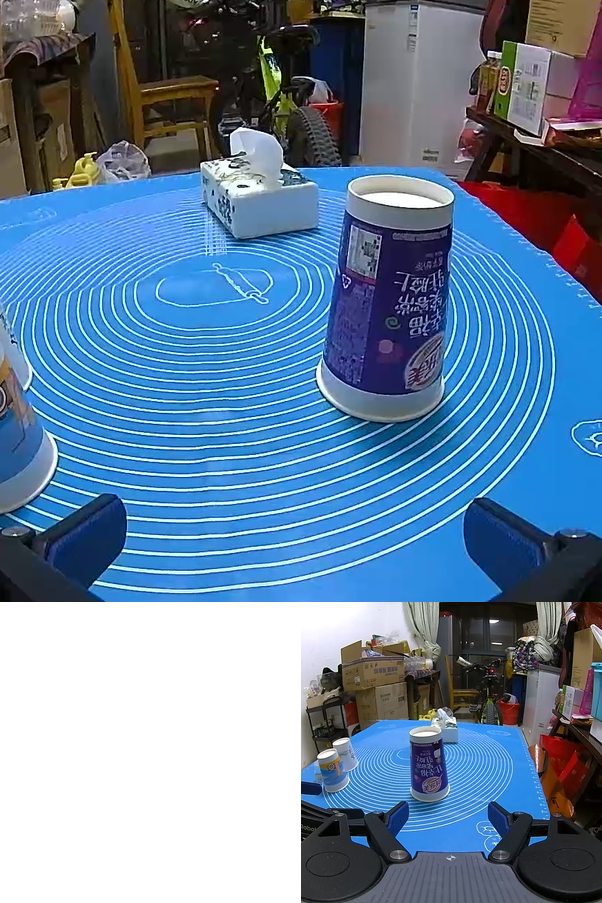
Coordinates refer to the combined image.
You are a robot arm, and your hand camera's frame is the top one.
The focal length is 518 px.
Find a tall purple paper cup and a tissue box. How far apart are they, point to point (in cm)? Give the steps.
Tall purple paper cup: at (391, 302), depth: about 25.7 cm
Tissue box: at (259, 201), depth: about 47.4 cm
Offset in the image plane: about 15.5 cm
Depth offset = 47.4 - 25.7 = 21.7 cm
Total distance = sqrt(offset in the image plane^2 + depth offset^2) = sqrt(15.5^2 + 21.7^2) = 26.7 cm
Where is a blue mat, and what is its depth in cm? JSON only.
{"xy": [227, 450], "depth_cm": 27.8}
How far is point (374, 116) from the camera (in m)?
1.803
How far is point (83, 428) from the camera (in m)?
0.289
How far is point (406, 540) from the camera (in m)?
0.233
